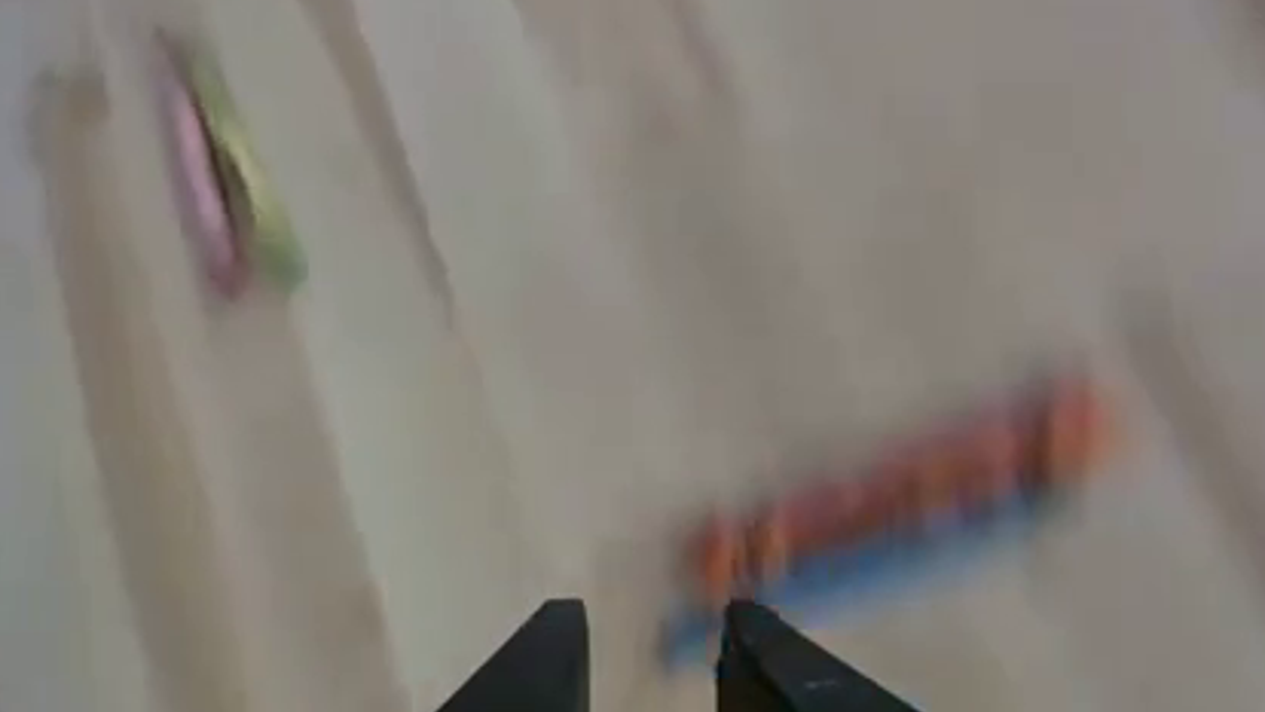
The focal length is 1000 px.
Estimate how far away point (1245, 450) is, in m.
0.188
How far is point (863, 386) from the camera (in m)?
0.217
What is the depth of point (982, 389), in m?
0.207
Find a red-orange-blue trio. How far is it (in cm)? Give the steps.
Pixel: (960, 490)
Edges: (683, 605), (1114, 424)
Span in the image = sqrt((1114 - 683)^2 + (605 - 424)^2) = 467 px
Actual span ≈ 9.5 cm
Depth = focal length * actual span / span in the image = 1000 * 9.5 / 467 = 20.3 cm
